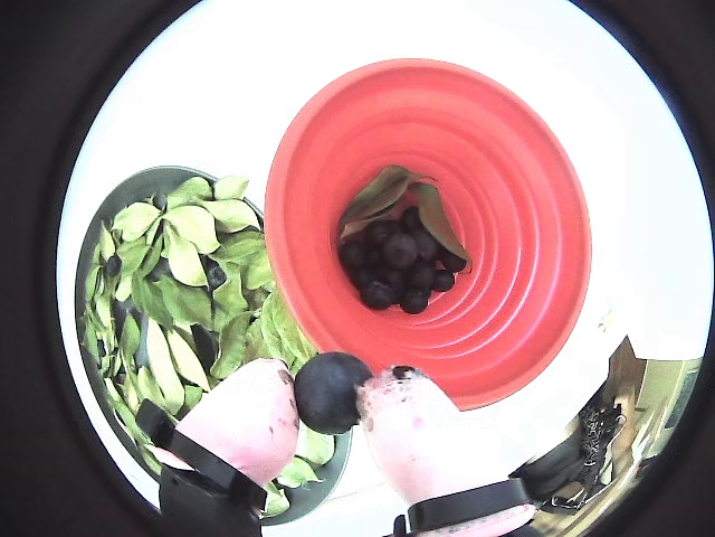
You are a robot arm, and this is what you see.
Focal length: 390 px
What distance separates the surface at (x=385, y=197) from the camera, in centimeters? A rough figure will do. 19 cm
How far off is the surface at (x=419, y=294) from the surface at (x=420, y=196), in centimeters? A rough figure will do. 5 cm
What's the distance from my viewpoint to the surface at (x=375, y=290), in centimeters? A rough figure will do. 19 cm
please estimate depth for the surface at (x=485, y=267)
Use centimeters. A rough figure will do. 20 cm
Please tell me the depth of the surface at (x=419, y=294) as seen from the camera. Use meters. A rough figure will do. 0.20 m
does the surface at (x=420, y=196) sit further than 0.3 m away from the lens no
